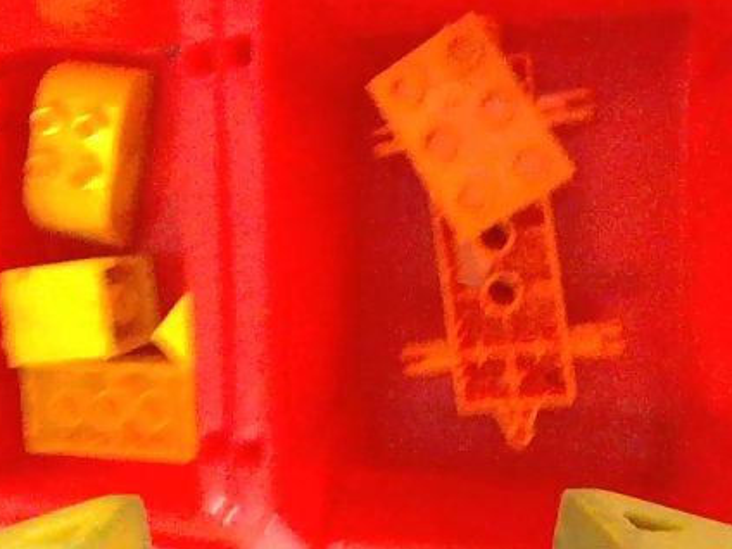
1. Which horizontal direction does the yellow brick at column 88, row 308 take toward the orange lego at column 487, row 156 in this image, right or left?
right
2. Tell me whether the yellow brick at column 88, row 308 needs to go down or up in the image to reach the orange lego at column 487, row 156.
up
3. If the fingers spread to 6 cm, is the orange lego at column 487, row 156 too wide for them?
nope
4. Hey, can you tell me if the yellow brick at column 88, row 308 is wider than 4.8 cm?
nope
